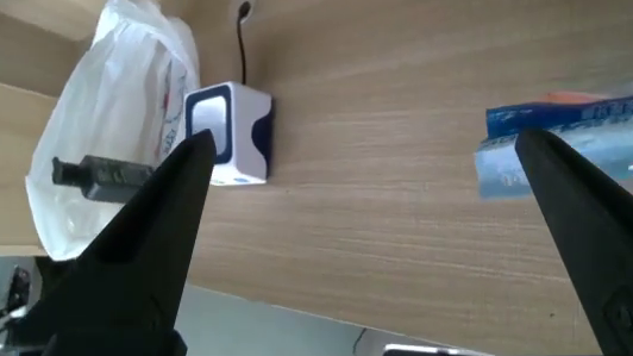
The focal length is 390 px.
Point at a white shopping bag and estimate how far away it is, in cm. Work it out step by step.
Location: (113, 30)
Edge pixels: (51, 256), (171, 16)
Size in the image = √((171 - 51)² + (256 - 16)²) = 268 px
True size ≈ 35.8 cm
Distance from the camera = focal length · true size / size in the image = 390 · 35.8 / 268 = 52.1 cm
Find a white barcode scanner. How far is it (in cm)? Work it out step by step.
Location: (232, 132)
Edge pixels: (228, 82), (228, 185)
Size in the image = 185 - 82 = 103 px
True size ≈ 12.4 cm
Distance from the camera = focal length · true size / size in the image = 390 · 12.4 / 103 = 47.0 cm
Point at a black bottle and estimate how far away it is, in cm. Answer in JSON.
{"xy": [102, 174], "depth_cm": 53.6}
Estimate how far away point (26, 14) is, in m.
0.783
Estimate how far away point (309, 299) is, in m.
0.410
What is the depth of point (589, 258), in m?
0.084
